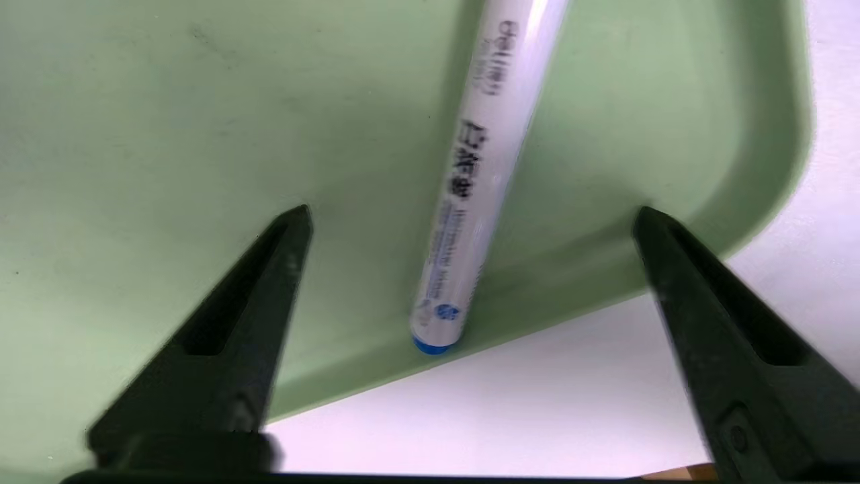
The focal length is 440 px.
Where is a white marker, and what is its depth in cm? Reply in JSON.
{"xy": [521, 22], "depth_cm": 7.6}
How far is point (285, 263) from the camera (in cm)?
10.1
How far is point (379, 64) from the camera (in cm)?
9.7
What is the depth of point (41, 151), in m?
0.12
